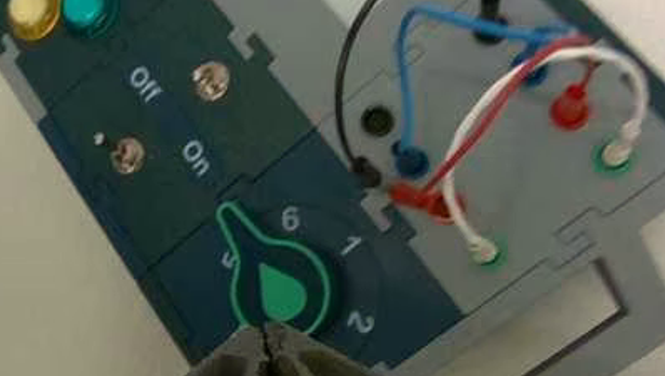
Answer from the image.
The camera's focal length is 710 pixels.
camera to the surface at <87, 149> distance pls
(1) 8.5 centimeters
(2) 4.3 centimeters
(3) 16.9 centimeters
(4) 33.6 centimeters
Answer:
(4) 33.6 centimeters
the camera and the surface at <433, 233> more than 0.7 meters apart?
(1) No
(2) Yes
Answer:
(1) No
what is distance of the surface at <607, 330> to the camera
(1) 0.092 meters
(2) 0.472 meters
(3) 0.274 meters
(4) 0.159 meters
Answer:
(3) 0.274 meters
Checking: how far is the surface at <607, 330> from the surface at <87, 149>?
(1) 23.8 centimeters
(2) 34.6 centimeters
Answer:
(1) 23.8 centimeters
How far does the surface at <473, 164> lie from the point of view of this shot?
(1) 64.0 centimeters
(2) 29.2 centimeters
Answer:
(2) 29.2 centimeters
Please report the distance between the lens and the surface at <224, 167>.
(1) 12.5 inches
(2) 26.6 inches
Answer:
(1) 12.5 inches
